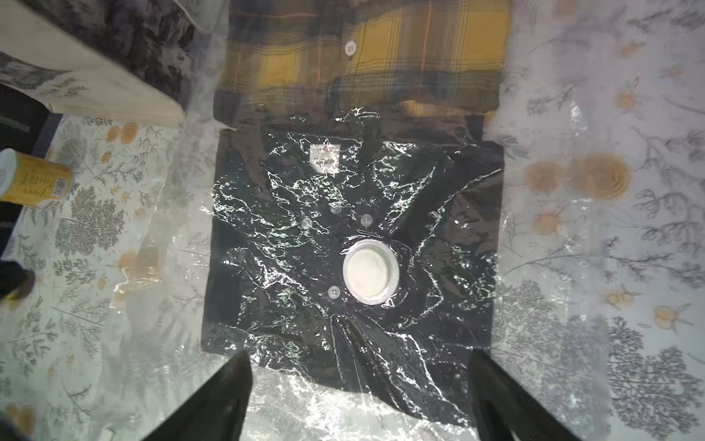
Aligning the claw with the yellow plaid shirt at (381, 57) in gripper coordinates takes 2.2 centimetres to the right and 11.3 centimetres up.
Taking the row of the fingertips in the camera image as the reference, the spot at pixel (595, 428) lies below it.
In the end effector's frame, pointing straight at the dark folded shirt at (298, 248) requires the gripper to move down.
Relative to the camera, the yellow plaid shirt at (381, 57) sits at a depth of 23.2 centimetres.
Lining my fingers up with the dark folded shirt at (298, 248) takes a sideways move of 5.5 centimetres to the left.
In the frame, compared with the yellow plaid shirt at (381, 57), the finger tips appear lower.
